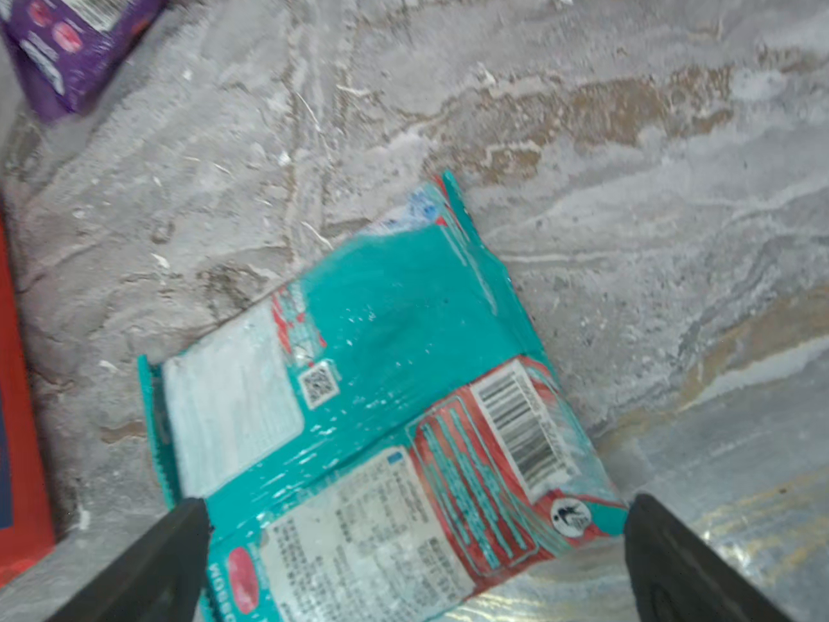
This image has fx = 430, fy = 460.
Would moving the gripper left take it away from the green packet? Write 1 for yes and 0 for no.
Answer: 0
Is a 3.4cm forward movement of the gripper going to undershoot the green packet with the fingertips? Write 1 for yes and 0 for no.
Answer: 1
